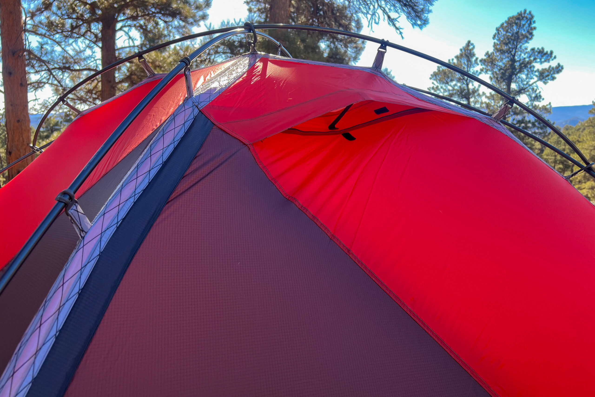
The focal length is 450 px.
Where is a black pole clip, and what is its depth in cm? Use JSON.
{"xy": [74, 212], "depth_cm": 73.6}
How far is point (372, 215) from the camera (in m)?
0.95
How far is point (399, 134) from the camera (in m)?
1.00
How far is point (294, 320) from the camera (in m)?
0.80
